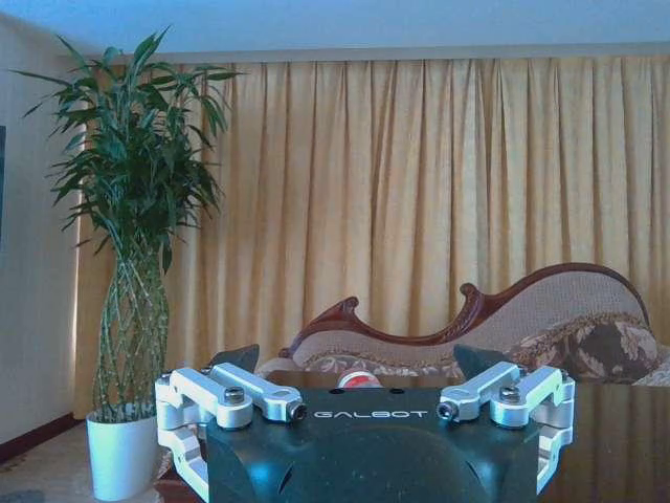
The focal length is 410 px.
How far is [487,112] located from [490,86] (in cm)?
16.8

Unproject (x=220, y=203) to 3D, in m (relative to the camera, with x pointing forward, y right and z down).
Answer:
(2.614, -0.742, -0.339)

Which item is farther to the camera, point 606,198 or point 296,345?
point 606,198

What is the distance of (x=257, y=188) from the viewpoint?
2609 mm

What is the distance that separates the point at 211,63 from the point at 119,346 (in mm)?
1825

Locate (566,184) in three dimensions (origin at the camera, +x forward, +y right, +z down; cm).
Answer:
(249.9, 140.0, -44.1)

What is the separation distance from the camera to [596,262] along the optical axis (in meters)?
2.44

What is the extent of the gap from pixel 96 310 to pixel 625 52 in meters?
3.61

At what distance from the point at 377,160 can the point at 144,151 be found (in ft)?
4.36

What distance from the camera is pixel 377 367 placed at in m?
1.73

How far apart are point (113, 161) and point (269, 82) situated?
1213mm

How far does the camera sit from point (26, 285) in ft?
7.46

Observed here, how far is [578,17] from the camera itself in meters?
2.02

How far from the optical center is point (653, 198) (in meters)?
2.45

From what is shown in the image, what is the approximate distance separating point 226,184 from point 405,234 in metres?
1.17

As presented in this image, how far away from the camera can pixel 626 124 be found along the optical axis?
97.61 inches

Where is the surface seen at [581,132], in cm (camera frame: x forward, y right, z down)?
(250.2, 149.3, -76.3)

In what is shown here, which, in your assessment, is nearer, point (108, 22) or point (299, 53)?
point (108, 22)

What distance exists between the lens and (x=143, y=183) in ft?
6.15

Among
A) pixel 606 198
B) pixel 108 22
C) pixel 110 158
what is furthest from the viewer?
pixel 606 198

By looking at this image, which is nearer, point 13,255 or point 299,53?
point 13,255

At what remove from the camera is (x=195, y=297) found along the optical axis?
8.462ft

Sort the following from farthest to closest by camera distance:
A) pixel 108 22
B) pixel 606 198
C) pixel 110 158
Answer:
1. pixel 606 198
2. pixel 108 22
3. pixel 110 158
